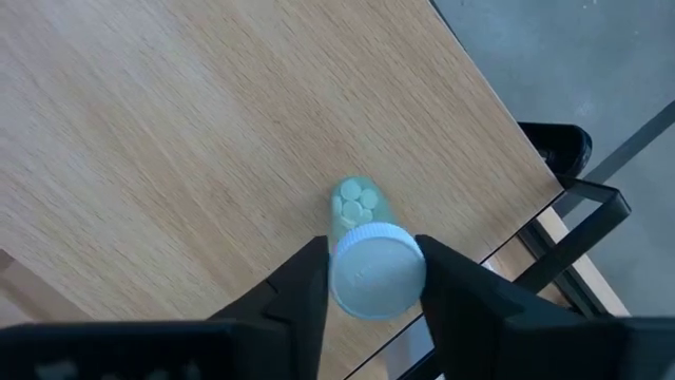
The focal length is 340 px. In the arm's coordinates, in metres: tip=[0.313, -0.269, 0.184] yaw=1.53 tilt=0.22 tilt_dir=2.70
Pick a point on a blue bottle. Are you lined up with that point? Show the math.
Blue bottle: at (377, 277)
Where the gripper would land: (377, 248)
Error right in the picture ≈ -0.003 m
Error up in the picture ≈ -0.001 m
Picture right, in the arm's axes = (cos(yaw), sin(yaw)) = (cos(1.53), sin(1.53)) = (0.041, 0.999)
Picture up, in the arm's axes = (-sin(yaw), cos(yaw)) = (-0.999, 0.041)
Move = error right × picture right + error up × picture up = -0.003 × (0.041, 0.999) + (-0.001) × (-0.999, 0.041) = (0.001, -0.003) m
Goal = tip + move = (0.313, -0.269) + (0.001, -0.003) = (0.314, -0.272) m
Distance to move = √(0.001² + (-0.003)²) = 0.003 m
Lined up (within 0.02 m)? 0.003 < 0.02, so yes
